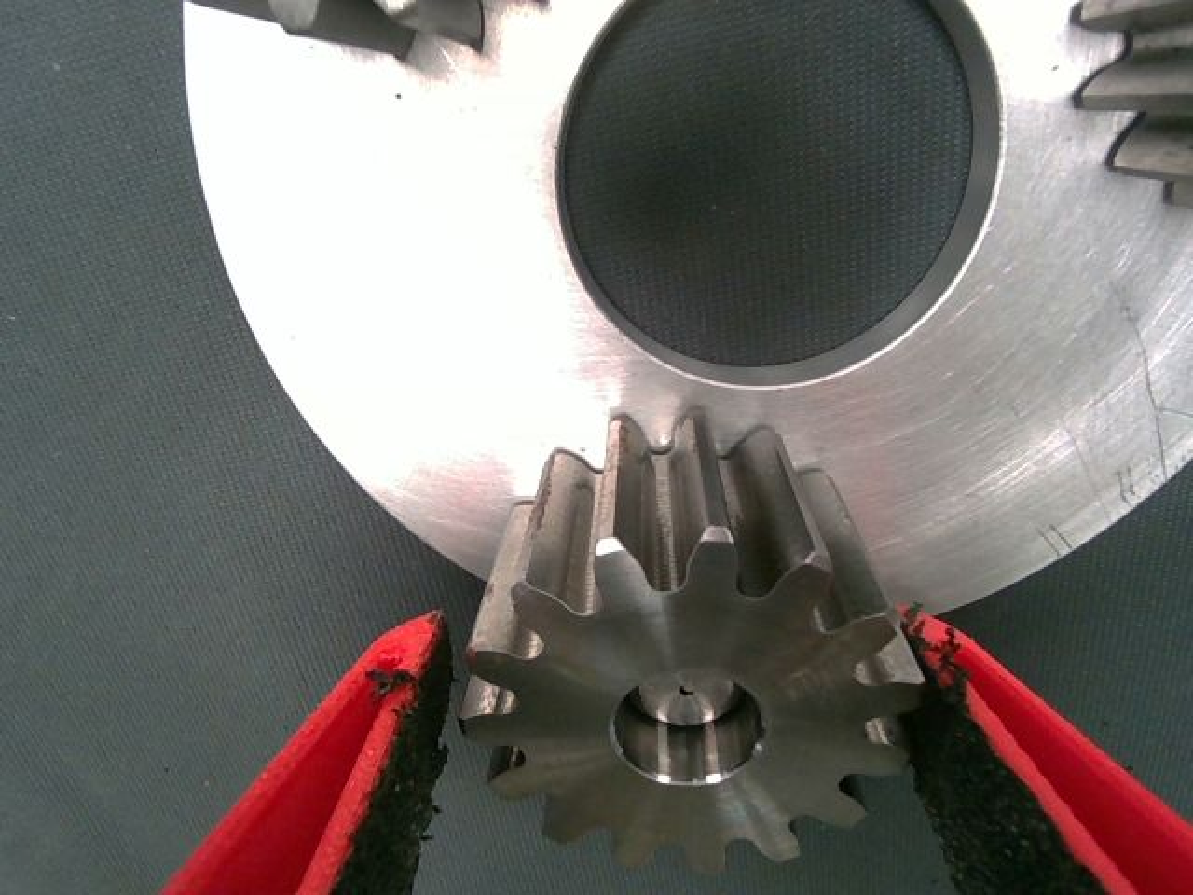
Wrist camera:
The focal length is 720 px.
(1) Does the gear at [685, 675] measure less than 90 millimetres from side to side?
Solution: yes
